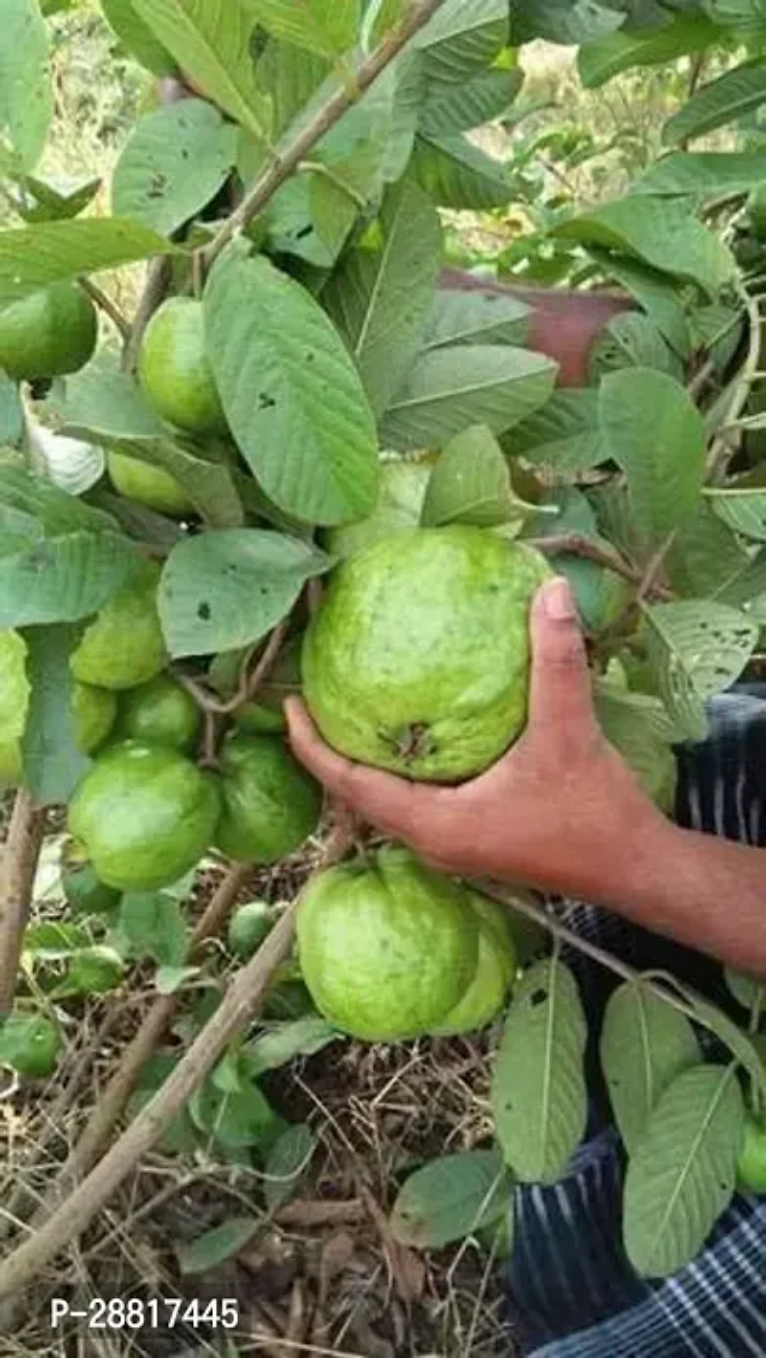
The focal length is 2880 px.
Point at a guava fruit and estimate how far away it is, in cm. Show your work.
Location: (426, 652)
Edge pixels: (370, 763), (485, 531)
Size in pixels = sqrt((485 - 370)^2 + (763 - 531)^2) = 259 px
True size: about 10.1 cm
Distance = focal length * true size / size in pixels = 2880 * 10.1 / 259 = 112.3 cm
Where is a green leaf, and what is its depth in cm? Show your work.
Location: (290, 391)
Edge pixels: (228, 249), (343, 521)
Size in pixels = sqrt((343 - 228)^2 + (521 - 249)^2) = 295 px
True size: about 10.9 cm
Distance = focal length * true size / size in pixels = 2880 * 10.9 / 295 = 106.4 cm
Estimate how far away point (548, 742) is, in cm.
117.6
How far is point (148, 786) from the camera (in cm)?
118.9
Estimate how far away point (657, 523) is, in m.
1.21
